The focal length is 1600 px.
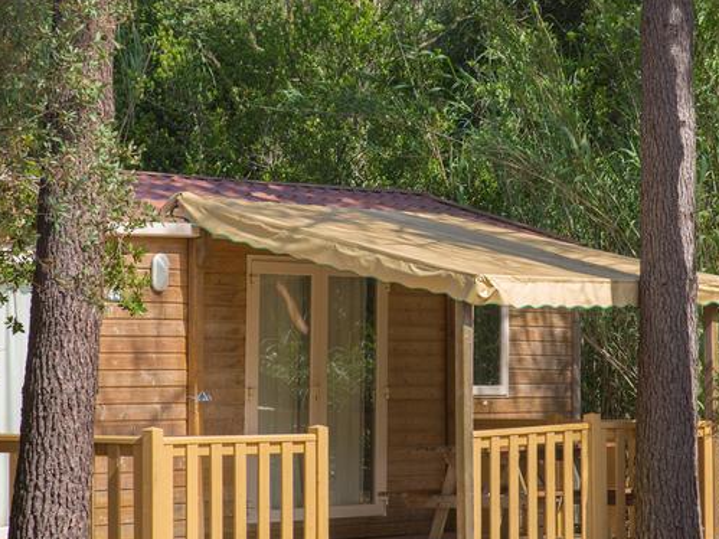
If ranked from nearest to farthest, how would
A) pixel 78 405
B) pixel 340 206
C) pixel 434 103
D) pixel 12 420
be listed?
pixel 78 405, pixel 12 420, pixel 340 206, pixel 434 103

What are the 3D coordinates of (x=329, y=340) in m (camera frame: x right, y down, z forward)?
(-0.21, 0.50, 11.31)

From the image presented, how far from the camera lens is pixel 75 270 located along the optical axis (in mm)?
7798

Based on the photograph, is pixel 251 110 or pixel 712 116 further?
pixel 251 110

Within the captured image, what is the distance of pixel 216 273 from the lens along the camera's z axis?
10.7m

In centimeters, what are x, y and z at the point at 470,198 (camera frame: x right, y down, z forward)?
(115, -74, 1648)

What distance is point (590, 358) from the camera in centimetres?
1336

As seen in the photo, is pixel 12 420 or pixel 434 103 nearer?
pixel 12 420

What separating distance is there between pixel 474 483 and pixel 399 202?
374 cm

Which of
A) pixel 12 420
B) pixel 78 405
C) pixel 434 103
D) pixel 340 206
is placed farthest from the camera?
pixel 434 103

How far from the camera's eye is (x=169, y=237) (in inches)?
398

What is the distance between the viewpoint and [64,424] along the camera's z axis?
7.86 metres

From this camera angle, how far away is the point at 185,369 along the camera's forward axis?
10.3m

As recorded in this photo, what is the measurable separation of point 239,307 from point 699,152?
419cm

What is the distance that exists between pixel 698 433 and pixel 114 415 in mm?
3770

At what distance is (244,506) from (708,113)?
5.88m

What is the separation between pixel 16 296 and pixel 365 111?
9.85 meters

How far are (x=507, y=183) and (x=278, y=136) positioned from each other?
7556mm

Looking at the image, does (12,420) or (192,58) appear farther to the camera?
(192,58)

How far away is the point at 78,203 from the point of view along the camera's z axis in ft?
23.6

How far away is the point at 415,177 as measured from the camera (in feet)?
62.5

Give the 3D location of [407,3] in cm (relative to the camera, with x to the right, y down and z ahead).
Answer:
(66, -365, 2196)

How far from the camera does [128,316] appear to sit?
997 cm
